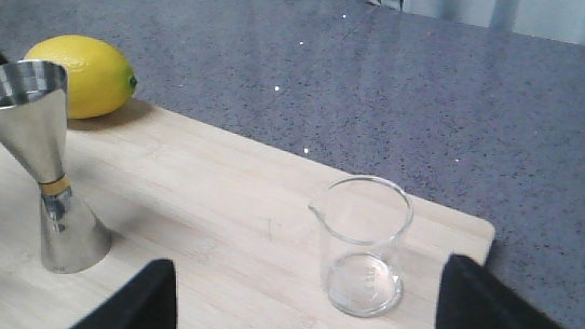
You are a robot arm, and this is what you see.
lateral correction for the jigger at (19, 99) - left
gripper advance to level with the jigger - 162 millimetres
